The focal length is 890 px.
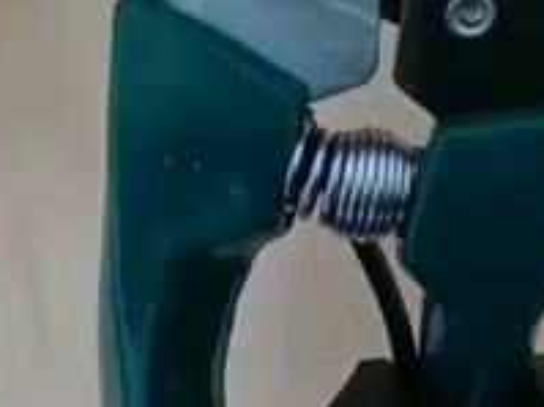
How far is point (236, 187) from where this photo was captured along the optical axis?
0.281ft

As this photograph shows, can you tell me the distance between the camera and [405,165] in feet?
0.279

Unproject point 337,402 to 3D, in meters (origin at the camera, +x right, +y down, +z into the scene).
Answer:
(0.007, 0.021, 0.091)

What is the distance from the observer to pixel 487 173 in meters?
0.083

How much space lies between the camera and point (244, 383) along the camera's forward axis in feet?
0.604

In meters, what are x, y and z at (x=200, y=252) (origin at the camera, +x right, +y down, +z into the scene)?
(-0.007, 0.005, 0.088)

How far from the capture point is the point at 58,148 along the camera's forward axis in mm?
191

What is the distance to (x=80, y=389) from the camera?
188mm

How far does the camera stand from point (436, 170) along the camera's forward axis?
0.083m

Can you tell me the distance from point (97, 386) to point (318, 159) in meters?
0.118

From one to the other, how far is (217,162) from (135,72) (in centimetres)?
1.1

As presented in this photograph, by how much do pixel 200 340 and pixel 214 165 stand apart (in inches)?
0.75

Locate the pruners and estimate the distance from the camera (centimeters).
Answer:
(375, 146), 8.6 centimeters

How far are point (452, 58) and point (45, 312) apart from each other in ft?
0.430

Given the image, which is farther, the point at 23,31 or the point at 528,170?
the point at 23,31

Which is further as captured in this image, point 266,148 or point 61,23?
point 61,23

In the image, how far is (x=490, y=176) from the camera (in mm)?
83
